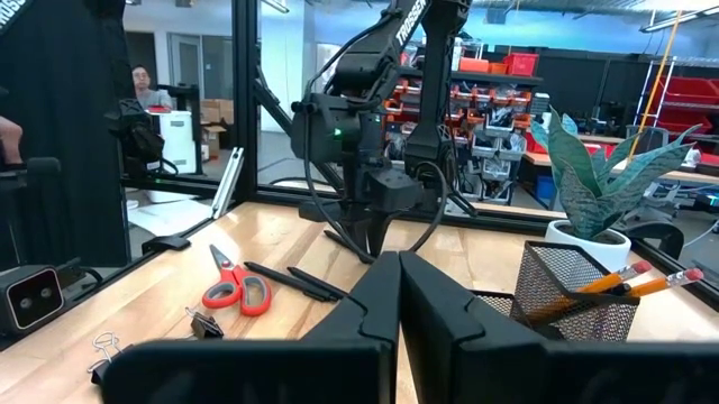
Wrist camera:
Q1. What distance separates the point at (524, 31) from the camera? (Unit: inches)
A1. That's 143.4 inches.

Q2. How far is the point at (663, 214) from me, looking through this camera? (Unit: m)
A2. Approximately 3.268 metres.

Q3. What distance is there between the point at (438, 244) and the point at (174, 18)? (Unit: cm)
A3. Approximately 418.9 centimetres.

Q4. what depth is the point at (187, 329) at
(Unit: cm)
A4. That's 35.0 centimetres.

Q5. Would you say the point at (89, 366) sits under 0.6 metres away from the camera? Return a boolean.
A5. True

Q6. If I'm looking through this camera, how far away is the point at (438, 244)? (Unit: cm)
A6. I'd say 59.7 centimetres.

